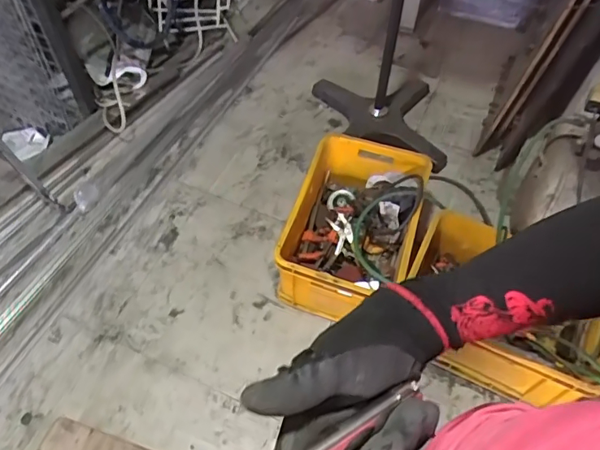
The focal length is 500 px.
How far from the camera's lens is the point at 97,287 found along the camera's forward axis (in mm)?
1652

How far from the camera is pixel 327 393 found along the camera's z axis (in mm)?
348

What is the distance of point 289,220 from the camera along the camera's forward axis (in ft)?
4.99

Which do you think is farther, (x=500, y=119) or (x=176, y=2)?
(x=176, y=2)

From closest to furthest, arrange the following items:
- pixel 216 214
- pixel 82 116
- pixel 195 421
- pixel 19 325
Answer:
1. pixel 195 421
2. pixel 19 325
3. pixel 216 214
4. pixel 82 116

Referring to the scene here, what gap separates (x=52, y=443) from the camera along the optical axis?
3.070ft

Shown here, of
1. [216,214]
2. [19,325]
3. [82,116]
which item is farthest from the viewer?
[82,116]

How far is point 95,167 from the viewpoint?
1.92m

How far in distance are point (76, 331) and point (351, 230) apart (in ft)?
3.02

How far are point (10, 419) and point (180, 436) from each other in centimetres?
50.0

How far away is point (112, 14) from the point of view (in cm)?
199.8

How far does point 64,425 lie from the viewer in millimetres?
954

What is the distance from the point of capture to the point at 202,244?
1763 mm

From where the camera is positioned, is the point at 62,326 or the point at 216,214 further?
the point at 216,214

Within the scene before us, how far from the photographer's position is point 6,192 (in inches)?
77.28

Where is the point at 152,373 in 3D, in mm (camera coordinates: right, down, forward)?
(-438, 441, 1489)

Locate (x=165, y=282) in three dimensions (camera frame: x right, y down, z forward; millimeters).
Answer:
(-442, 188, 1645)

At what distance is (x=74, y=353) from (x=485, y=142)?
66.29 inches

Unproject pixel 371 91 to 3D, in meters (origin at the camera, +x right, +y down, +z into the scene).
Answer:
(0.335, -0.622, 2.331)

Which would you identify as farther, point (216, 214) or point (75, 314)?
point (216, 214)

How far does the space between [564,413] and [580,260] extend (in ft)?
0.39

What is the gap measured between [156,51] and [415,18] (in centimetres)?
130.1

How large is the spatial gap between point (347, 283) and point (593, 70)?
111.3 centimetres
